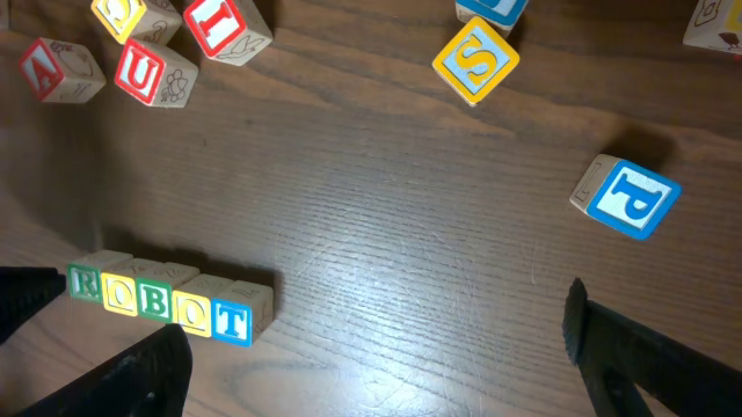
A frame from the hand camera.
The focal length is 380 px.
> How far in front of the tool tip does the red-lettered cube seen at (155, 74) sit along the gripper's pointing direction, ignoring sideways offset? A rough figure will do. Answer in a sentence.
The axial distance from the jaws to the red-lettered cube seen at (155, 74) is 16 cm.
> How far are the pincers' tips from the yellow block seen at (119, 287)? A rough figure will do. Answer in a sentence.
From the end effector fingertips to the yellow block seen at (119, 287) it is 24 cm.
> how do i move the hand so it points straight at the red-lettered cube seen at (155, 74), left/right and up/down
A rough figure will do. Answer in a sentence.
The end effector points straight at the red-lettered cube seen at (155, 74) after shifting 12 cm to the left and 5 cm up.
